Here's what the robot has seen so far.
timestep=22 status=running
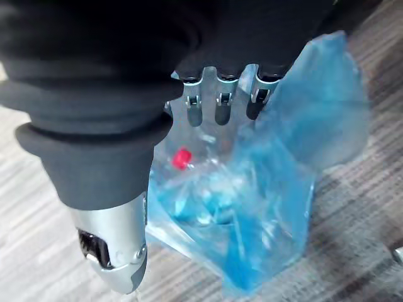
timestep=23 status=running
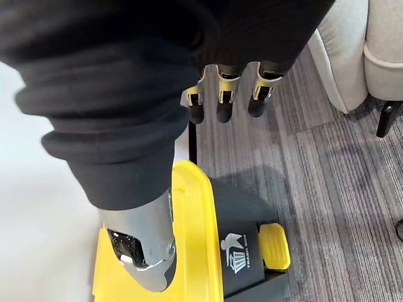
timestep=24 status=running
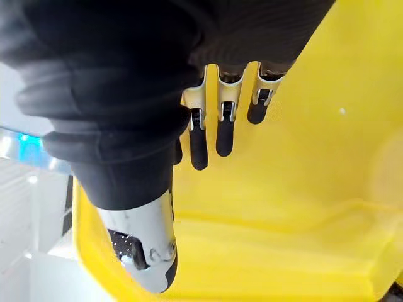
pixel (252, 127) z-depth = 16 centimetres
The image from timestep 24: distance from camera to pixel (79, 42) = 4 centimetres
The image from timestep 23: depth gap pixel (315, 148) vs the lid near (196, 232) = 30 centimetres
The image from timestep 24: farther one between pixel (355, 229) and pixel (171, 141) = Pixel (355, 229)
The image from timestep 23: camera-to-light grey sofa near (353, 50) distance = 28 centimetres
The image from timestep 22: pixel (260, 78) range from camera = 12 centimetres
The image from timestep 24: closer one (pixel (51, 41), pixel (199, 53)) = Pixel (51, 41)
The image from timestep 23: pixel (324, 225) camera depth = 51 centimetres
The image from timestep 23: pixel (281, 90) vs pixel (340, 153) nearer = Pixel (340, 153)
